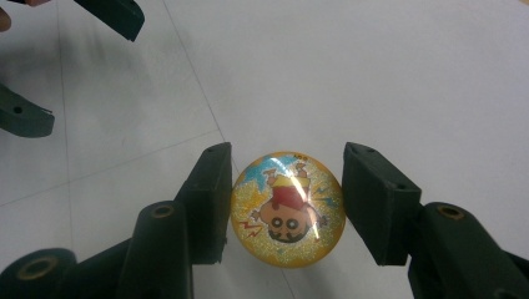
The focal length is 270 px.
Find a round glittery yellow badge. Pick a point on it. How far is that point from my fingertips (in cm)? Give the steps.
Where the fingertips would meet: at (285, 165), depth ≈ 11.2 cm
Round glittery yellow badge: at (287, 199), depth ≈ 8.3 cm
Ahead = object depth - fingertip depth = 8.3 - 11.2 = -2.9 cm
Right of the fingertips ≈ -0.2 cm
Down from the fingertips ≈ 0.9 cm
Distance = sqrt(ahead^2 + right^2 + down^2) = sqrt((-2.9)^2 + (-0.2)^2 + 0.9^2) = 3.0 cm
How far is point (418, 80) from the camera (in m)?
0.193
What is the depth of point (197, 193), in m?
0.070
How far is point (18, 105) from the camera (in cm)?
10.9
